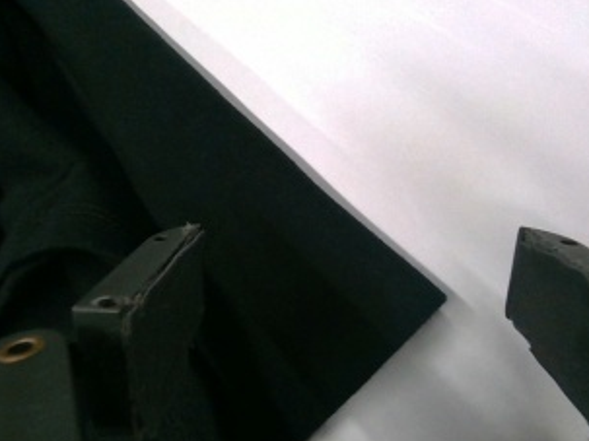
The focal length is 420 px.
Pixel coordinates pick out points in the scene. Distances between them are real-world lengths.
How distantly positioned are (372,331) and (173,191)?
0.243 ft

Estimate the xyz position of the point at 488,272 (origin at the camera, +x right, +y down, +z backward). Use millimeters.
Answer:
(55, 15, -116)

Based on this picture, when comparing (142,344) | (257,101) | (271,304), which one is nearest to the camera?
(142,344)

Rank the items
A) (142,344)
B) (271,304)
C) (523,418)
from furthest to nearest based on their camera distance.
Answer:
(271,304) → (523,418) → (142,344)

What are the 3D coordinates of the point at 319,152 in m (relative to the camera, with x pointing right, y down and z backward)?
(0.009, -0.023, -0.145)

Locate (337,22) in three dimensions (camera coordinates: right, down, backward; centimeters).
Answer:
(1.7, -7.7, -16.3)

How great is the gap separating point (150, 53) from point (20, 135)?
0.058m

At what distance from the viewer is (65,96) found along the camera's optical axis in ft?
0.557

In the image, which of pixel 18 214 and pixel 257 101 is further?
pixel 257 101

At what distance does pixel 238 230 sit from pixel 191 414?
5.1 centimetres

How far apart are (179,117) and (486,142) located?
0.106 metres

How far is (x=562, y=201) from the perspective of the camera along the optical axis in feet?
0.385

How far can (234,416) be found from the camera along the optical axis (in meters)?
0.099

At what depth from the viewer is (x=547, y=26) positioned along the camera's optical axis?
0.140 metres

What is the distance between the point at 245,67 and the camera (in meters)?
0.168

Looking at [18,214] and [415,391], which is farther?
[18,214]

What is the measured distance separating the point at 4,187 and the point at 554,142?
18.2 centimetres

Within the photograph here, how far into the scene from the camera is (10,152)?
14.5 centimetres

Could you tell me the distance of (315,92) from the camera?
15.4 centimetres

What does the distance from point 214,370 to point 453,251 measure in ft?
0.239

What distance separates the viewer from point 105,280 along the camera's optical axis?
71mm

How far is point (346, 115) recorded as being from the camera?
5.81 inches

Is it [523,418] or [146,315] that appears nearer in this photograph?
[146,315]
